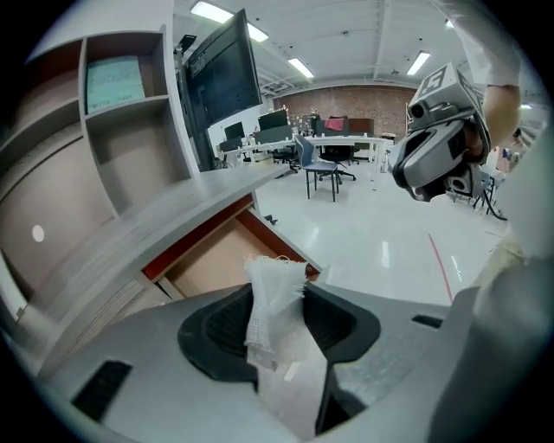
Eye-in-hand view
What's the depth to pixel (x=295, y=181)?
235.2 cm
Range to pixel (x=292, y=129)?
176.4 cm
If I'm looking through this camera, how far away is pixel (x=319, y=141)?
162.1 cm
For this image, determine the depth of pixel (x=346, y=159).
179.2 cm
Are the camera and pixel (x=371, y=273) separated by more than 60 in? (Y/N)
N
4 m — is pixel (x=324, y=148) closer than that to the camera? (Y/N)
Y
